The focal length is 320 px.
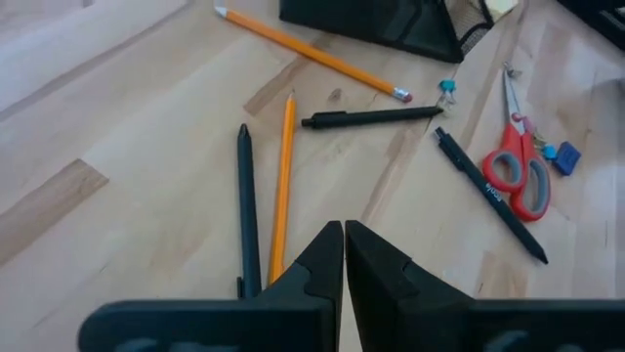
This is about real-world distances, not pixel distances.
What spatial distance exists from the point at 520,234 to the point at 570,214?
0.281 feet

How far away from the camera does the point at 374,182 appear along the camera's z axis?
0.789 ft

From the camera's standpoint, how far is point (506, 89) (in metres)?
0.351

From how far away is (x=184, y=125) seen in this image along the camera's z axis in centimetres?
21.0

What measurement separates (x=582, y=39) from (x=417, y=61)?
0.358 metres

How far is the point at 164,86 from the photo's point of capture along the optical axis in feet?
0.711

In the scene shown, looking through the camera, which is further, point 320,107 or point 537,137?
point 537,137

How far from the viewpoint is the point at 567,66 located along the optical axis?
428 mm

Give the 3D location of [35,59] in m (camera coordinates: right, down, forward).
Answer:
(-0.175, -0.076, 0.196)

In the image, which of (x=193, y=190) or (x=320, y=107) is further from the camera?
(x=320, y=107)

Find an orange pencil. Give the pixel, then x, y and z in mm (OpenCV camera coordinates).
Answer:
(283,186), at (-21, 4, 211)

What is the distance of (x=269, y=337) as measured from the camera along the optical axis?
0.036 m

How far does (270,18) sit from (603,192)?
0.383 meters

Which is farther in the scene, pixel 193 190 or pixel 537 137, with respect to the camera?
pixel 537 137

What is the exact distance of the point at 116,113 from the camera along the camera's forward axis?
0.649 ft

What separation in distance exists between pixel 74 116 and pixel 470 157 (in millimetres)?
304

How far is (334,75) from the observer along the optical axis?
27.4cm

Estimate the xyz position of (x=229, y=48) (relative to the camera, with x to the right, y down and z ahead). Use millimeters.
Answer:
(-68, -104, 249)

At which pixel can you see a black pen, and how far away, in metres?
[247, 211], 0.193 metres
